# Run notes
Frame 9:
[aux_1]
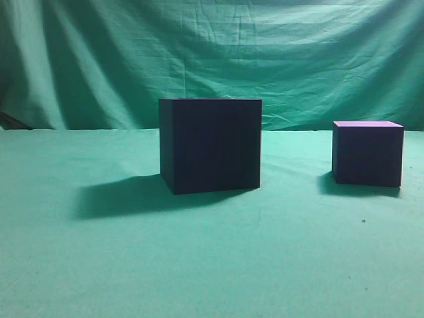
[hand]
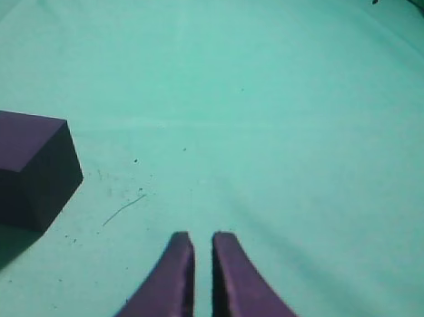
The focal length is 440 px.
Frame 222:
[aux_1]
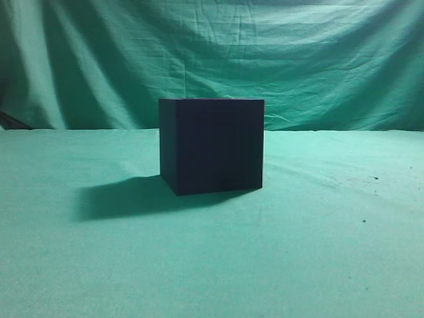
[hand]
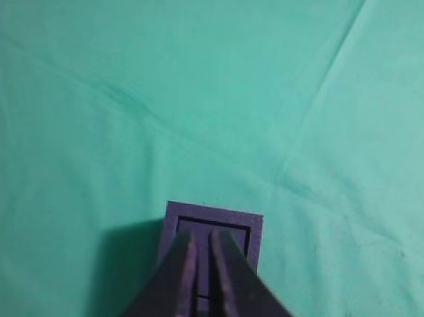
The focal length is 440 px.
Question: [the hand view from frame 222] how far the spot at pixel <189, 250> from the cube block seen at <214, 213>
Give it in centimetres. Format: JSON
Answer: {"value_cm": 26.6}

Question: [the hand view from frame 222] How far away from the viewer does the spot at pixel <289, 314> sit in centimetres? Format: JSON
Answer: {"value_cm": 8.0}

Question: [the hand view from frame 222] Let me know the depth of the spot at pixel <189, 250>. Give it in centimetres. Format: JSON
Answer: {"value_cm": 10.4}

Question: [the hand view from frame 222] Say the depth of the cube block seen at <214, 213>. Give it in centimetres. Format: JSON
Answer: {"value_cm": 36.8}

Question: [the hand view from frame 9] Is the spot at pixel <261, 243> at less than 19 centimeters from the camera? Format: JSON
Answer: {"value": false}

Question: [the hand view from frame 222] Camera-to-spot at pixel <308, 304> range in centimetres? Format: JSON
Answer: {"value_cm": 42.4}

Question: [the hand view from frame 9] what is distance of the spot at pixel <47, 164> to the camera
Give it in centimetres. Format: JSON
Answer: {"value_cm": 28.6}

